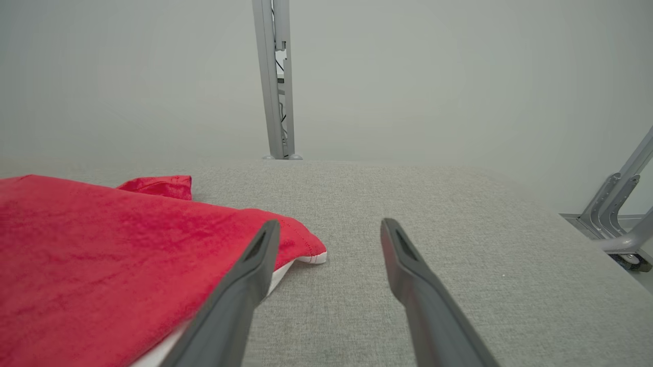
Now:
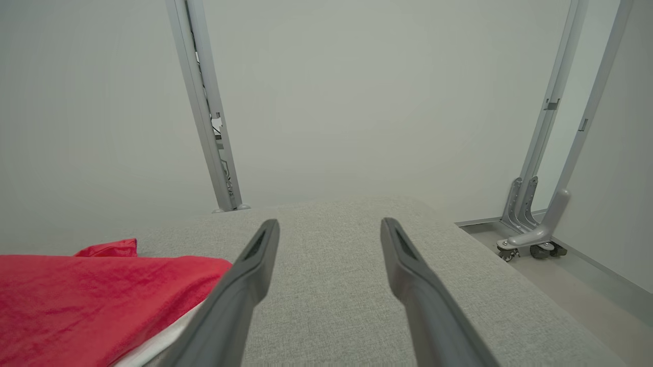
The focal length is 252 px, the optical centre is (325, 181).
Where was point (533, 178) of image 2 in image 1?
[635, 177]
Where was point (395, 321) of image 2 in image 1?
[531, 351]
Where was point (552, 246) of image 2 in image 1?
[636, 260]
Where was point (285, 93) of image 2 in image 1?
[364, 25]
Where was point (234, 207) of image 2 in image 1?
[286, 156]
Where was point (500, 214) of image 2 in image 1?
[580, 211]
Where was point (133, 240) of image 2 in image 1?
[188, 178]
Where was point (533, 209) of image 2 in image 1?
[622, 212]
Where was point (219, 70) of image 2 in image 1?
out of view
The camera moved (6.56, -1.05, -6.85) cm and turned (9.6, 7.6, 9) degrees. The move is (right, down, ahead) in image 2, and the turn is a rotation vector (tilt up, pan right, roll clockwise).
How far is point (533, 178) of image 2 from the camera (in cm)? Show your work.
Same point in image 1: (635, 177)
Lens distortion: too large to triangulate
Depth ≈ 82.1 cm
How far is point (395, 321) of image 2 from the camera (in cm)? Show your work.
Same point in image 1: (531, 351)
Lens distortion: too large to triangulate
Depth ≈ 21.8 cm
